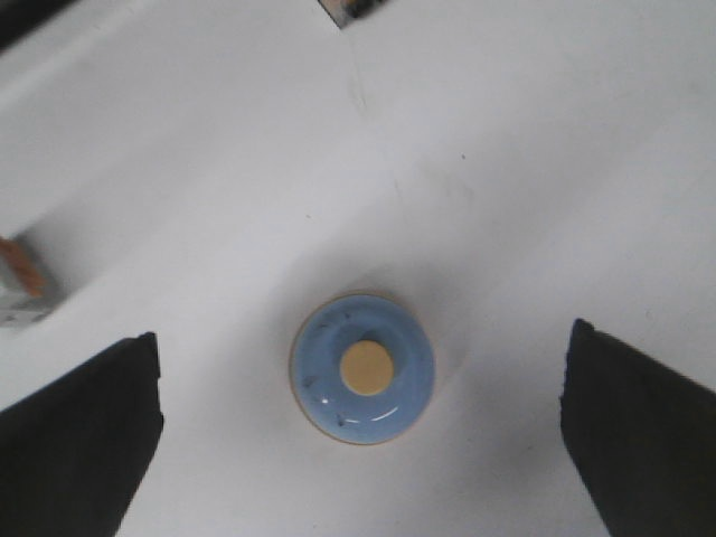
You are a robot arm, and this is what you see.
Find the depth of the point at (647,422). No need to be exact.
Estimated at 8 cm.
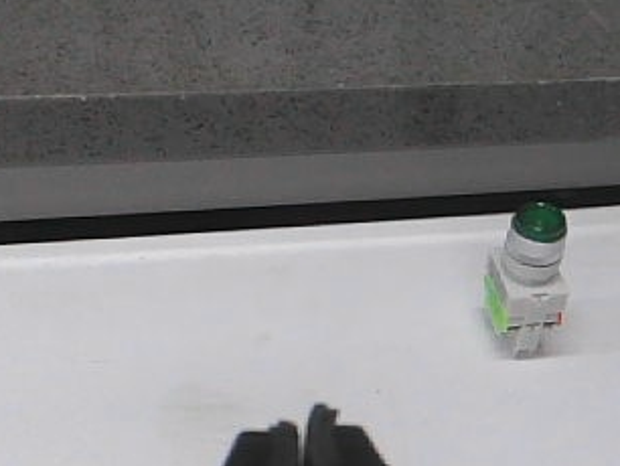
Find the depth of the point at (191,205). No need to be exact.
Estimated at 56 cm.
